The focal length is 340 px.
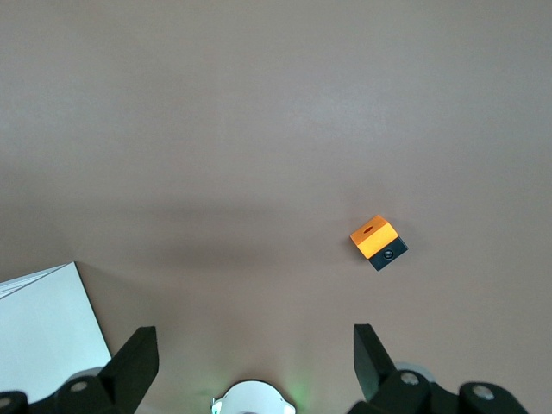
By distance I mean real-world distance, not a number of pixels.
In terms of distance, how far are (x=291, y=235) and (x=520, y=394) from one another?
2.049 ft

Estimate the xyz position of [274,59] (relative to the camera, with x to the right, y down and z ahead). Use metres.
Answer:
(-0.006, -0.281, 0.629)

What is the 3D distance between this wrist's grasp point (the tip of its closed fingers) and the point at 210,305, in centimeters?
59.3

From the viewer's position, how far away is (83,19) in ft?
2.057

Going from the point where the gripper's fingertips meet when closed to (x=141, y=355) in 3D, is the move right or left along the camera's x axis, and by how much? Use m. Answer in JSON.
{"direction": "left", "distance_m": 0.043}

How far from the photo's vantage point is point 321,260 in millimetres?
695

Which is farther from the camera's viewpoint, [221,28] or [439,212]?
[439,212]

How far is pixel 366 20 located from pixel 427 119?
0.217 m

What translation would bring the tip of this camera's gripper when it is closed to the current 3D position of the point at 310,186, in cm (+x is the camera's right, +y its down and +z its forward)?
(7.7, -10.3, 50.5)

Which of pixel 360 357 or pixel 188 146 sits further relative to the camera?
pixel 188 146

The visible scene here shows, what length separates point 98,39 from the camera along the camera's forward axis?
63.2cm

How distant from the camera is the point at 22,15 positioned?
0.629m

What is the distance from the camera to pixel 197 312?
2.379 feet

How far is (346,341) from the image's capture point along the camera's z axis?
2.381 feet

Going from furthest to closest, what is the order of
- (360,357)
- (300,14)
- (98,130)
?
(98,130)
(300,14)
(360,357)

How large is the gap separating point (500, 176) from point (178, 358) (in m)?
0.781

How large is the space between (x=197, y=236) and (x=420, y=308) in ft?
1.622

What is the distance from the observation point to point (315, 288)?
0.706 meters

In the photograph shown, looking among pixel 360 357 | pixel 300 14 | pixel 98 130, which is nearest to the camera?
pixel 360 357

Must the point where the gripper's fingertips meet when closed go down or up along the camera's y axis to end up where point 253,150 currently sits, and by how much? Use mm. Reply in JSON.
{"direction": "up", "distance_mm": 174}

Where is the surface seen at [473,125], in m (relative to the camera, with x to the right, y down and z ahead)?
(0.375, -0.160, 0.637)

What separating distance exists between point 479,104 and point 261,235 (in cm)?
49.2

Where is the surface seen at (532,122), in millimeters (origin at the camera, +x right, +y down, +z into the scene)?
(487, -164, 632)

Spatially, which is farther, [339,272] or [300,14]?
[339,272]

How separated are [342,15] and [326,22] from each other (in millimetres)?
33

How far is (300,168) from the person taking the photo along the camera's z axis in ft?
2.176

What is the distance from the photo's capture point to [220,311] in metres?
0.723
